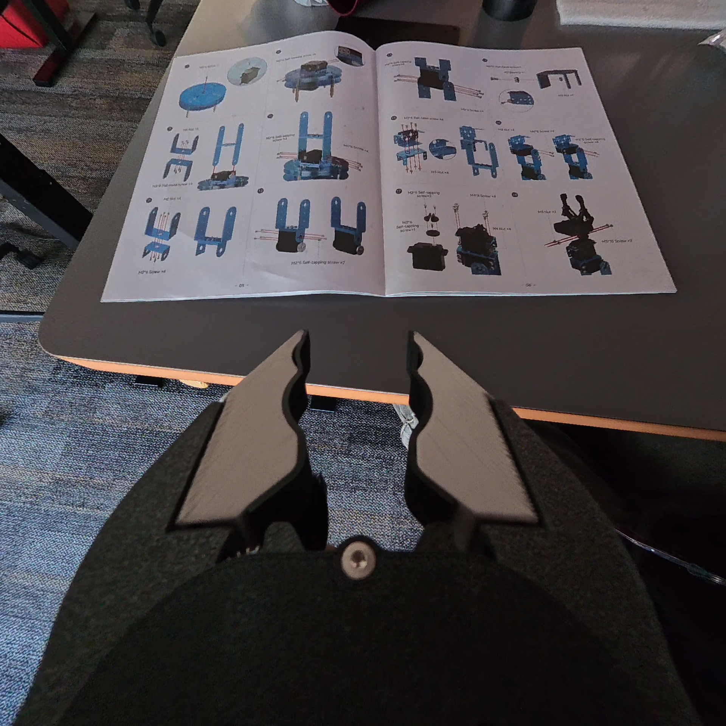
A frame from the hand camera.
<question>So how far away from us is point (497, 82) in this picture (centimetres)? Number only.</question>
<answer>29.4</answer>
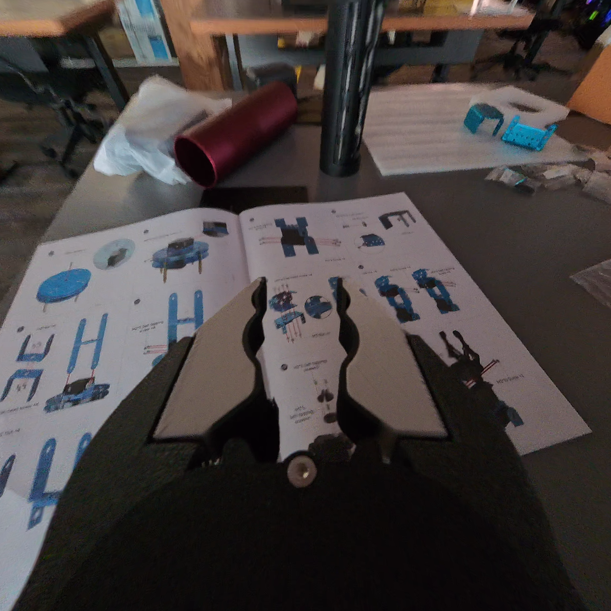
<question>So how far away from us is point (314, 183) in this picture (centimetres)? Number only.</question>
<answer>33.8</answer>
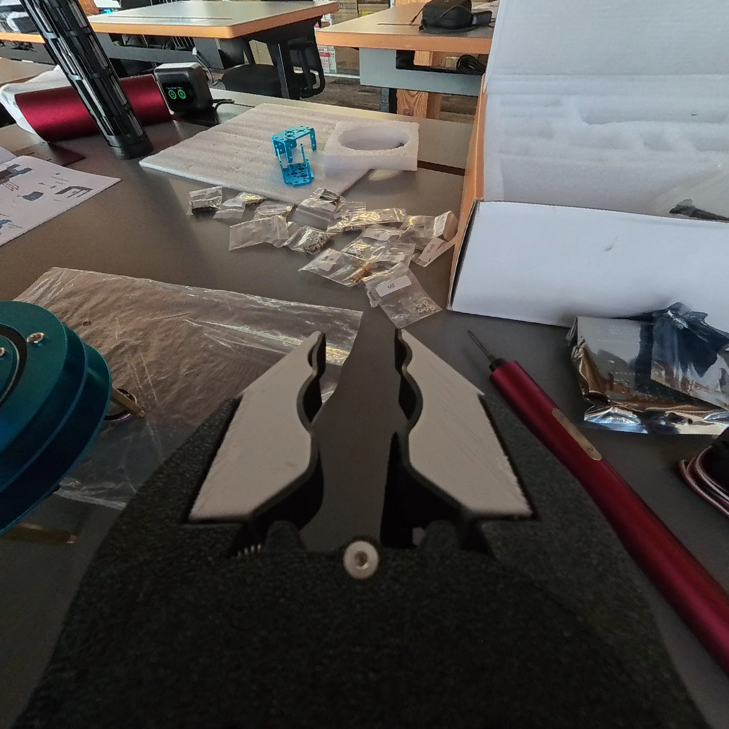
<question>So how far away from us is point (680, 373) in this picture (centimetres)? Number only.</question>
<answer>17.1</answer>
